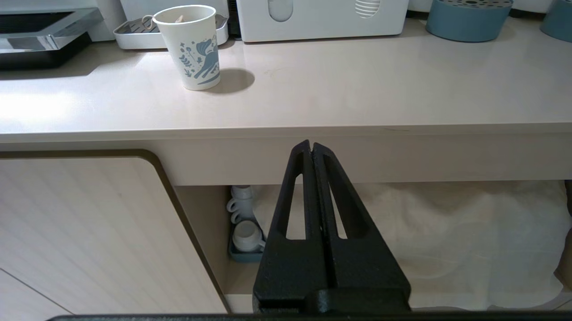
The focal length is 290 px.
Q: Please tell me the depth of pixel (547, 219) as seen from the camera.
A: About 63.9 centimetres.
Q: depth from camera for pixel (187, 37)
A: About 34.1 centimetres.
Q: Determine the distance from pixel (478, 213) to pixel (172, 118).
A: About 62.4 centimetres.
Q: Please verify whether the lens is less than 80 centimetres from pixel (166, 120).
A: Yes.
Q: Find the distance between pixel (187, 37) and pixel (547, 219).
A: About 80.5 centimetres.
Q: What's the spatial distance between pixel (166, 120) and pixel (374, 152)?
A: About 25.8 centimetres.
